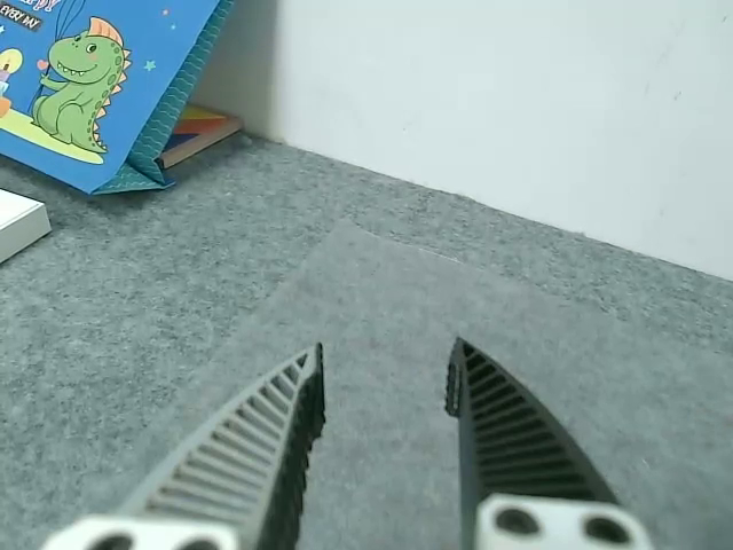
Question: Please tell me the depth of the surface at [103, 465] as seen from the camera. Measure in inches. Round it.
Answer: 9 in

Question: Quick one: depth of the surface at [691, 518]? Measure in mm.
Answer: 251 mm

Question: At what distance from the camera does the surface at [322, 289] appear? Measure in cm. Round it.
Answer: 35 cm

